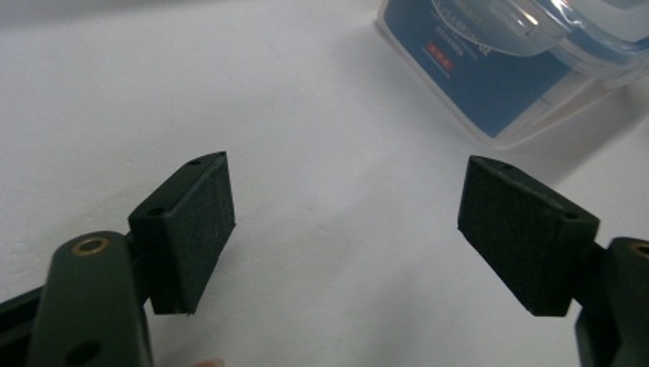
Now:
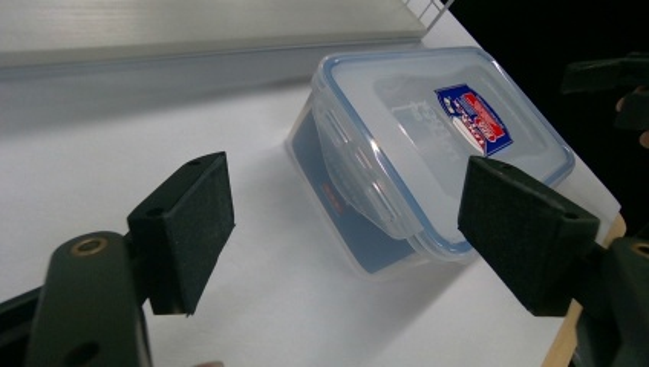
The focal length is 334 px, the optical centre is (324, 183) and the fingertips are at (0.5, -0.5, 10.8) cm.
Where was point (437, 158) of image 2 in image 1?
out of view
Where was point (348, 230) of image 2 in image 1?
[461, 88]
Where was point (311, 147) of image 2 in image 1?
[411, 3]
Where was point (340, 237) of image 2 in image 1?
[451, 104]
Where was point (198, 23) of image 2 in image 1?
out of view
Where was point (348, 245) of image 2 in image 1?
[462, 109]
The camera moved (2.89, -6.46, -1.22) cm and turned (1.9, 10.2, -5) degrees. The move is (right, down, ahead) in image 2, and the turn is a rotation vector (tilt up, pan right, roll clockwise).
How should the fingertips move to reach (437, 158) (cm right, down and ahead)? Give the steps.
Match in image 1: out of view, so can't triangulate
Estimated depth ≈ 16.8 cm
Right of the camera = (x - centre x) * depth / focal length = (437 - 324) * 16.8 / 334 = 5.7 cm
Down from the camera = (y - centre y) * depth / focal length = (158 - 183) * 16.8 / 334 = -1.3 cm
Offset = (right, down, depth) - fingertips = (5.7, -1.3, 16.8) - (0.5, -0.5, 10.8) = (5.2, -0.8, 6.0) cm
Would the fingertips close on that exact spot? no
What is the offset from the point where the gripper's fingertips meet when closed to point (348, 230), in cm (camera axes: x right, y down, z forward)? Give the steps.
Match in image 1: (461, 88)
Lens distortion: small
With the camera's turn undone = (461, 88) rotated by (-1.9, -10.2, 5) degrees = (402, 114)
Disparity in y = 114 - 230 = -116 px
Pixels from centre = 114 - 183 = -69 px
Depth = (focal length * move down - pixels from centre * move ahead) / disparity = (334 * (-6.46) - (-69) * (-1.22)) / (-116) = (-2157.64 - 84.18) / (-116) = -2241.82 / (-116) = 19.3 cm
Right of the camera = (x - centre x) * depth / focal length = (348 - 324) * 19.3 / 334 = 1.4 cm
Down from the camera = (y - centre y) * depth / focal length = (230 - 183) * 19.3 / 334 = 2.7 cm
Offset = (right, down, depth) - fingertips = (1.4, 2.7, 19.3) - (0.5, -0.5, 10.8) = (0.9, 3.2, 8.5) cm
Would the fingertips close on that exact spot? no
